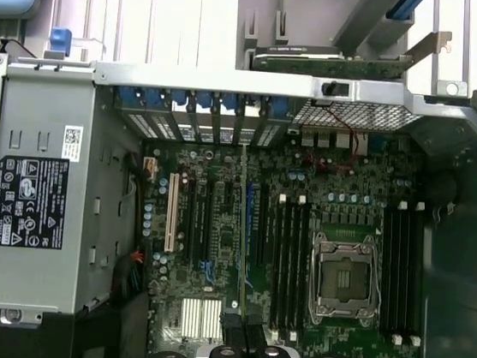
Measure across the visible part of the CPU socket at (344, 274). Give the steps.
Real span ≈ 8.3 cm
Edges: (342, 317), (346, 242)
Span in pixels = √((346 - 342)² + (317 - 242)²) = 75 px
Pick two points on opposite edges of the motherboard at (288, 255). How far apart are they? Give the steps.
Real span ≈ 29.3 cm
Edges: (145, 253), (406, 257)
Span in pixels = √((406 - 145)² + (257 - 253)²) = 261 px
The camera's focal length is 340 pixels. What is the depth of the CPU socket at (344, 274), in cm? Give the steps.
Depth = focal length × real span / span in pixels = 340 × 8.3 / 75 = 37.6 cm
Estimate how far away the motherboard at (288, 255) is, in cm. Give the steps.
Depth = focal length × real span / span in pixels = 340 × 29.3 / 261 = 38.2 cm
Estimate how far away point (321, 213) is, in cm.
38.4
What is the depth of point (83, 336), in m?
0.237
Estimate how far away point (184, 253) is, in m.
0.374
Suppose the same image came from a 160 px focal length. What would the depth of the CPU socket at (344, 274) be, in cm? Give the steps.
Depth = focal length × real span / span in pixels = 160 × 8.3 / 75 = 17.7 cm
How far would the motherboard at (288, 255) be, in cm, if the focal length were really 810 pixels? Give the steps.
Depth = focal length × real span / span in pixels = 810 × 29.3 / 261 = 90.9 cm
